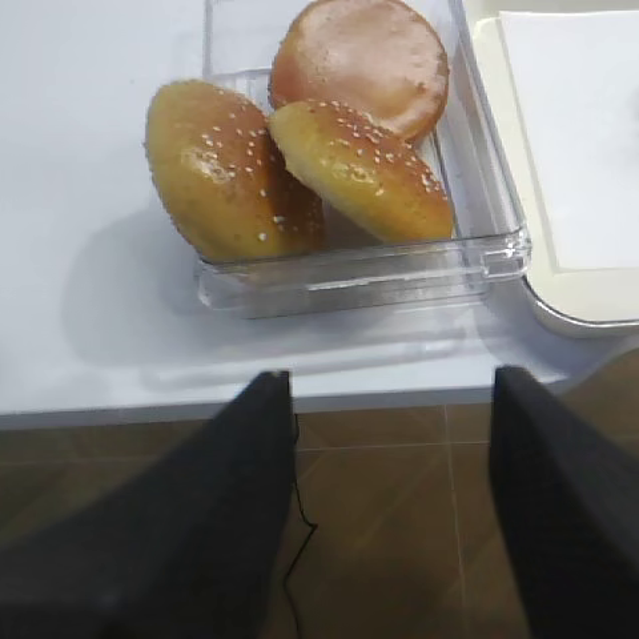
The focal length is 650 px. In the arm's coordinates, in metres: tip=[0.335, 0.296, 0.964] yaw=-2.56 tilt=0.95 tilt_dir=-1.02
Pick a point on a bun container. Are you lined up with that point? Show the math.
Bun container: at (356, 273)
Going straight down, the gripper lands at: (371, 572)
Gap right in the image ≈ -0.008 m
Gap up in the image ≈ 0.100 m
Image right, in the arm's axes = (cos(yaw), sin(yaw)) = (cos(-2.56), sin(-2.56)) = (-0.836, -0.549)
Image up, in the arm's axes = (-sin(yaw), cos(yaw)) = (0.549, -0.836)
Move = gap right * image right + gap up * image up = -0.008 * (-0.836, -0.549) + 0.100 * (0.549, -0.836) = (0.062, -0.079) m
Target = tip + move = (0.335, 0.296) + (0.062, -0.079) = (0.397, 0.217) m
Length of the move = sqrt(0.062^2 + (-0.079)^2) = 0.100 m
Lined up (within 0.02 m)? 0.100 >= 0.02, so no
